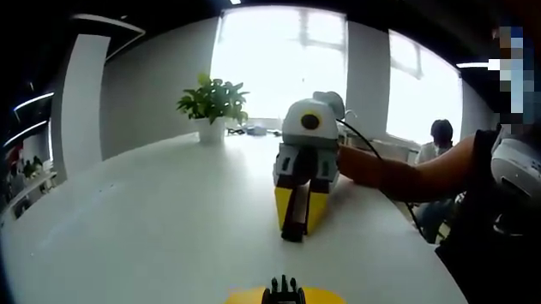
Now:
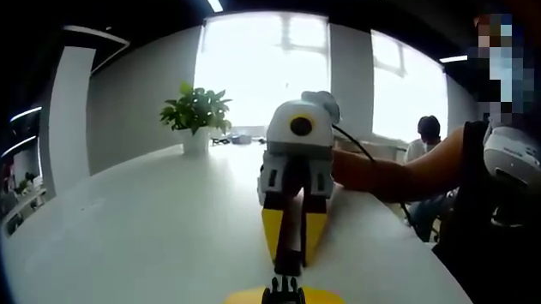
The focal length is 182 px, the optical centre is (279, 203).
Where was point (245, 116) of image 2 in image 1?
[262, 108]
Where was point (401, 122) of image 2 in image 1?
[415, 124]
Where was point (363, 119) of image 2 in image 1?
[377, 118]
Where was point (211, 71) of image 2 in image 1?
[228, 62]
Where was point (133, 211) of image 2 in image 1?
[151, 192]
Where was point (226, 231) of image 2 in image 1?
[240, 213]
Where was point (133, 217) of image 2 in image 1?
[151, 197]
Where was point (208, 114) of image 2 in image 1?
[225, 104]
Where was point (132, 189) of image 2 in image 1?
[149, 173]
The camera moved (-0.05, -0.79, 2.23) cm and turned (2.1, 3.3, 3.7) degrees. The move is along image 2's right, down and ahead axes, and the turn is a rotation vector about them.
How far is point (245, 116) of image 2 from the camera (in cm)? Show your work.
In image 1: (262, 108)
Lens distortion: too large to triangulate
Estimated depth ≈ 219.7 cm
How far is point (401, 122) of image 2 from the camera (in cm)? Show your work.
In image 1: (415, 124)
Lens distortion: too large to triangulate
Estimated depth ≈ 211.5 cm
